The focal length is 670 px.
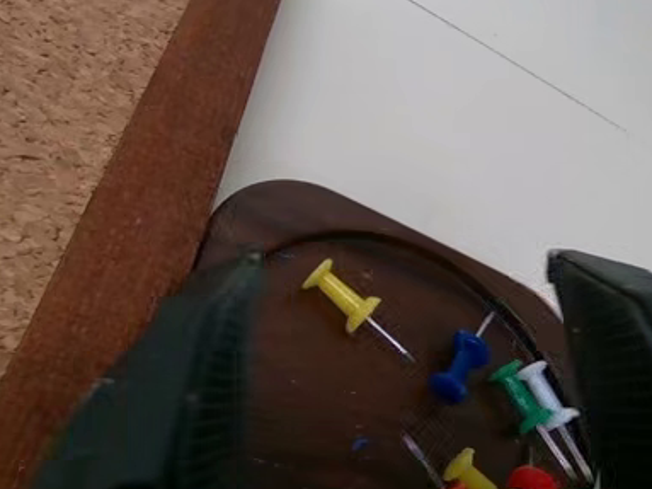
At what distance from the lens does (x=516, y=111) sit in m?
0.23

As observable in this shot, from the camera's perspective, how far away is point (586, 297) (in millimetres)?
87

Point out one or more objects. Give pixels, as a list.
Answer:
- tray [295, 488]

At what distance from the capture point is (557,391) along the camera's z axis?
15.0cm

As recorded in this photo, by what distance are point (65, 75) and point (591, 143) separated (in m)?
0.19

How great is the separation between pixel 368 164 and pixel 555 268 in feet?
0.24

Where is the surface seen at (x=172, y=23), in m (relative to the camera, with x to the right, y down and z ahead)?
(-0.032, -0.046, 0.138)

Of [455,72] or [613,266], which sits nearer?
[613,266]

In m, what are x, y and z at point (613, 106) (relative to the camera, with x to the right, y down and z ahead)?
(0.119, -0.057, 0.271)

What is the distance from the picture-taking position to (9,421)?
0.08 meters

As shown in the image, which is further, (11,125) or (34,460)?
(11,125)

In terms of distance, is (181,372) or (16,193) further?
(16,193)

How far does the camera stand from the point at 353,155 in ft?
0.55

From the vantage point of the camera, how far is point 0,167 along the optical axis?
103mm

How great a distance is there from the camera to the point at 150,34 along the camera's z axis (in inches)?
5.24

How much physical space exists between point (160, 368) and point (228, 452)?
15 mm

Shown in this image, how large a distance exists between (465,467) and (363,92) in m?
0.10

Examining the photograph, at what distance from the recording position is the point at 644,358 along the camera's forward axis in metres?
0.07
